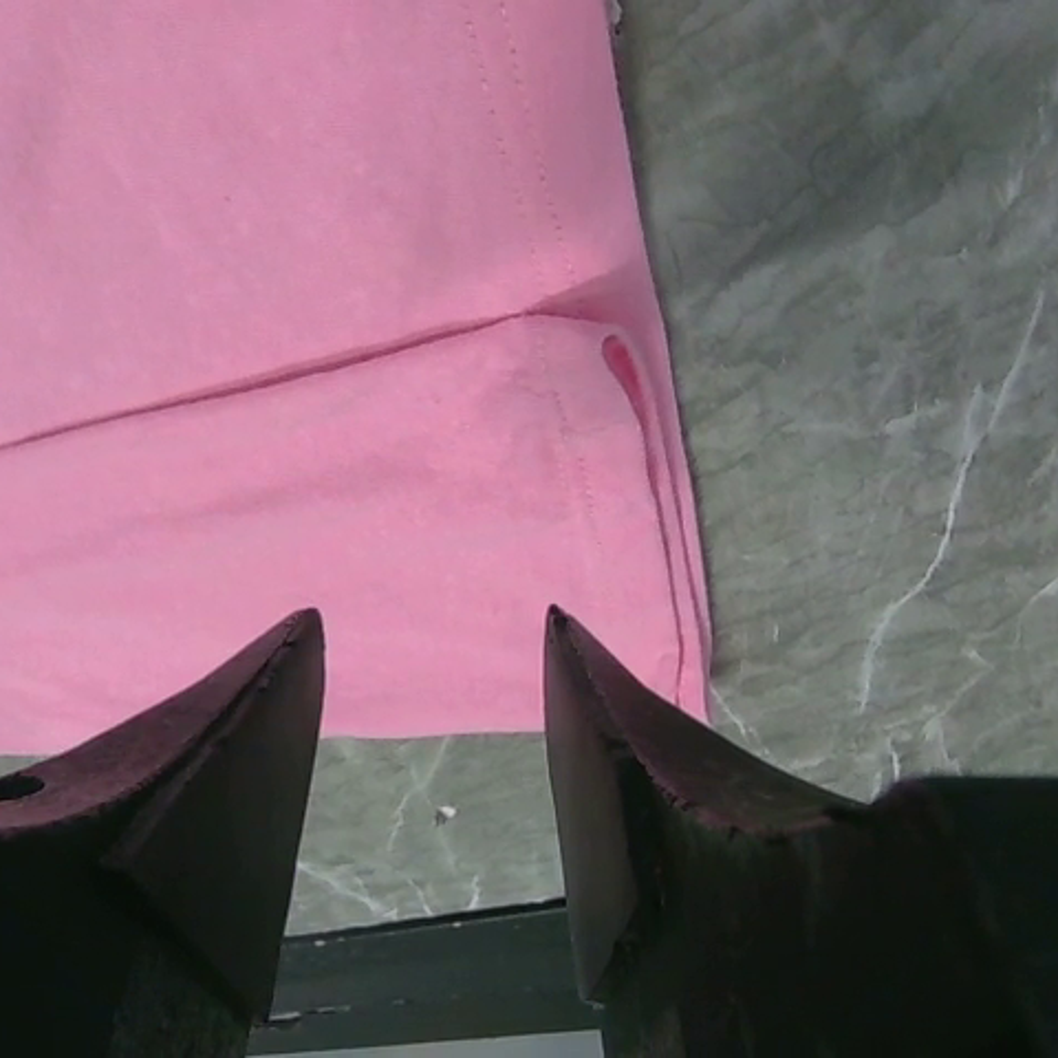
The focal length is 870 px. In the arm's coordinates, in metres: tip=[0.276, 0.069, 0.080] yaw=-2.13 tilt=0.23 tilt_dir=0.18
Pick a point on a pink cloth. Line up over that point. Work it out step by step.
Pink cloth: at (166, 325)
Spot straight below the gripper: (483, 424)
Offset right in the picture ≈ -0.074 m
Offset up in the picture ≈ 0.017 m
Picture right, in the arm's axes = (cos(yaw), sin(yaw)) = (cos(-2.13), sin(-2.13)) = (-0.531, -0.848)
Picture up, in the arm's axes = (-sin(yaw), cos(yaw)) = (0.848, -0.531)
Move = offset right × picture right + offset up × picture up = -0.074 × (-0.531, -0.848) + 0.017 × (0.848, -0.531) = (0.054, 0.054) m
New position = tip + move = (0.276, 0.069) + (0.054, 0.054) = (0.330, 0.123) m
Distance to move = √(0.054² + 0.054²) = 0.076 m
Lined up before the move (within 0.02 m)? 0.076 ≥ 0.02, so no
